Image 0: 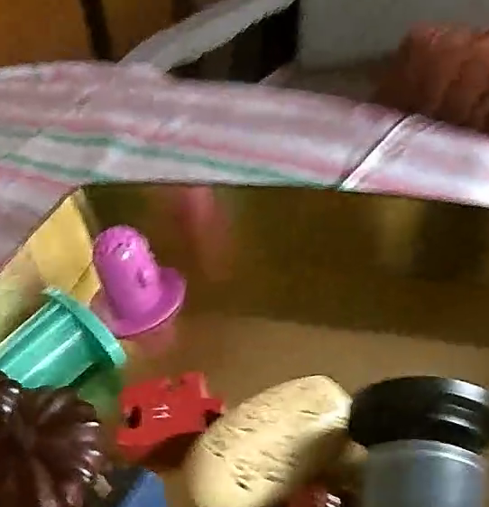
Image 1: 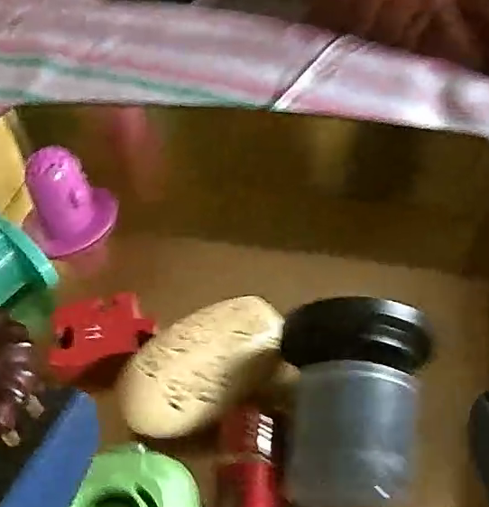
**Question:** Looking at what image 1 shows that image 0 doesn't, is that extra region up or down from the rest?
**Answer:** down

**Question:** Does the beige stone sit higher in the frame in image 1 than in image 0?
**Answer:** yes

